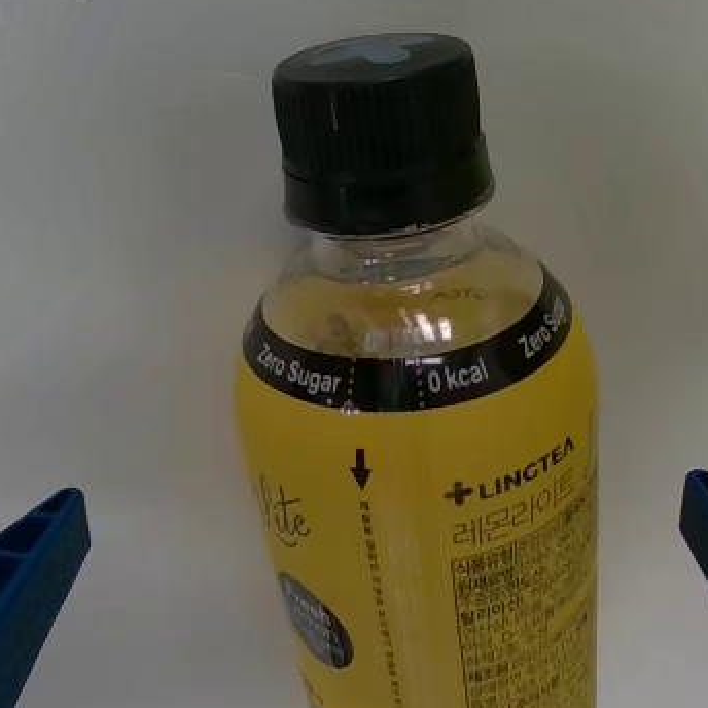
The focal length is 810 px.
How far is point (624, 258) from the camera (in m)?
0.19
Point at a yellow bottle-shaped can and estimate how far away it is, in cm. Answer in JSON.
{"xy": [422, 536], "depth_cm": 11.9}
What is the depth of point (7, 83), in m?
0.13
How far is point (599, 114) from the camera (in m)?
0.17
